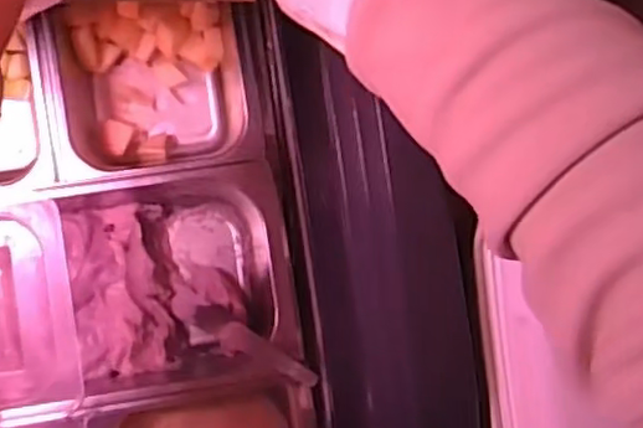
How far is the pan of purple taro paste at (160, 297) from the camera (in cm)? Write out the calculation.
Endpoints: (71, 295), (270, 266)
Physical size ≈ 17.4 cm
Size in pixels = sqrt((270 - 71)^2 + (295 - 266)^2) = 201 px
Focal length ≈ 770 px
Distance from the camera = focal length * physical size / size in pixels = 770 * 17.4 / 201 = 66.7 cm
